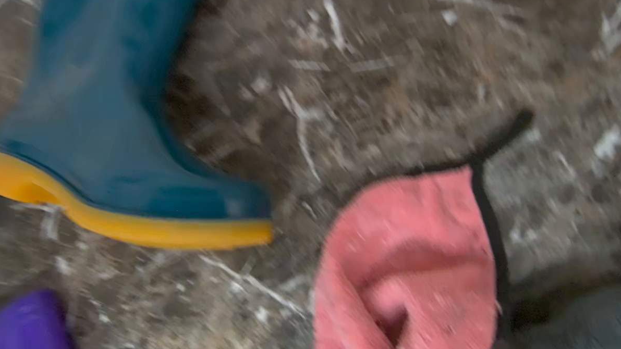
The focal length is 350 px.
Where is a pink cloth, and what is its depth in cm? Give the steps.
Pixel: (369, 300)
Edge pixels: (314, 322), (496, 322)
Apparent span = 496 - 314 = 182 px
True span ~ 10.6 cm
Distance = focal length * true span / apparent span = 350 * 10.6 / 182 = 20.4 cm
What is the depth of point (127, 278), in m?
0.28
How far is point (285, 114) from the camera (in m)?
0.27
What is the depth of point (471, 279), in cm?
20.5
